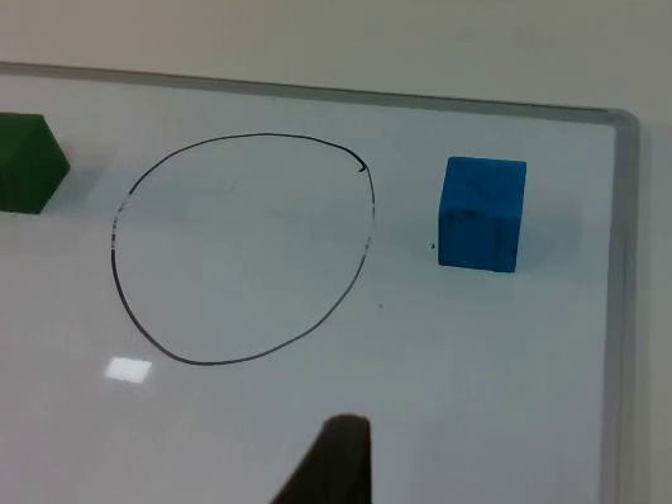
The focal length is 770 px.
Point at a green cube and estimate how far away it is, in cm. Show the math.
Position in the image: (24, 165)
Opposite edges: (35, 114), (35, 213)
Apparent size = 213 - 114 = 99 px
Physical size ≈ 6.7 cm
Distance = focal length · physical size / apparent size = 770 · 6.7 / 99 = 52.1 cm
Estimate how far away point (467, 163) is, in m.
0.47
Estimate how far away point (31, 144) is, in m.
0.52
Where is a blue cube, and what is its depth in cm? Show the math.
Position in the image: (481, 214)
Opposite edges: (474, 269), (487, 158)
Apparent size = √((487 - 474)² + (269 - 158)²) = 112 px
Physical size ≈ 6.9 cm
Distance = focal length · physical size / apparent size = 770 · 6.9 / 112 = 47.4 cm
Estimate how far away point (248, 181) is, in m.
0.55
